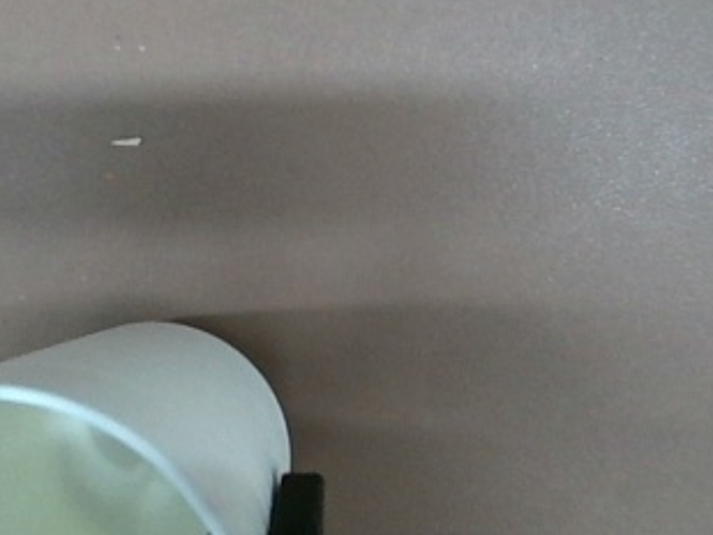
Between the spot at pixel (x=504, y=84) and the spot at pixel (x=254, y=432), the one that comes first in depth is the spot at pixel (x=254, y=432).
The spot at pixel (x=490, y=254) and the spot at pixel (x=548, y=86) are 3.7 cm apart.
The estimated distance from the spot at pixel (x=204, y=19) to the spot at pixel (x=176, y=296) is 6.0 cm.
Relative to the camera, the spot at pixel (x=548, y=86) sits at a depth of 18.4 cm.
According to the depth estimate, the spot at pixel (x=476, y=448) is 19.5 cm from the camera.
